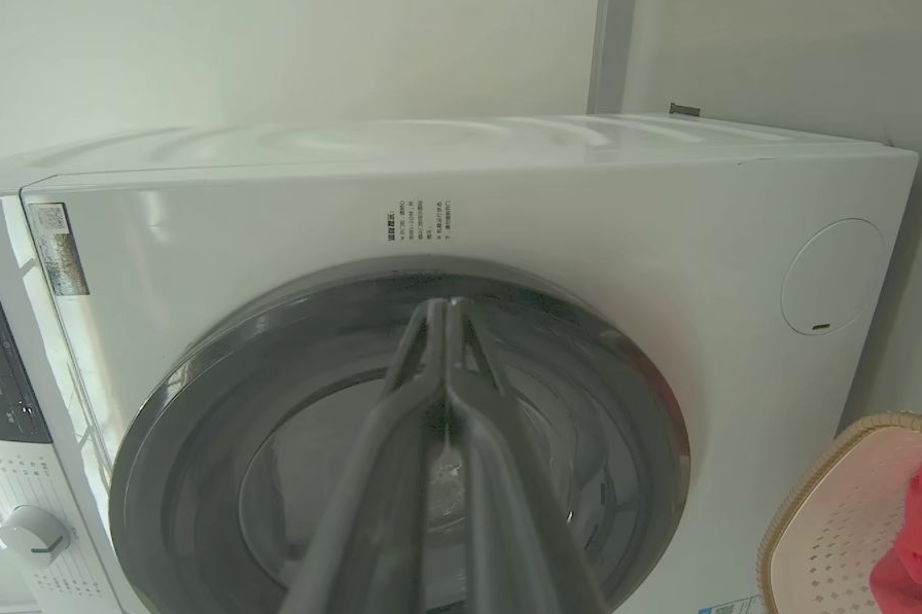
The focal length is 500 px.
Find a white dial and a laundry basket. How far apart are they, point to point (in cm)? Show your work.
White dial: pixel (30, 533), depth ≈ 45.5 cm
Laundry basket: pixel (835, 528), depth ≈ 43.3 cm
Difference across the image ≈ 73.6 cm
Depth difference = 45.5 - 43.3 = 2.2 cm
Straight-line distance = sqrt(difference across the image^2 + depth difference^2) = sqrt(73.6^2 + 2.2^2) = 73.6 cm
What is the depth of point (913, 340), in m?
0.456
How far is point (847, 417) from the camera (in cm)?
53.2
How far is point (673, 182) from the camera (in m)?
0.390
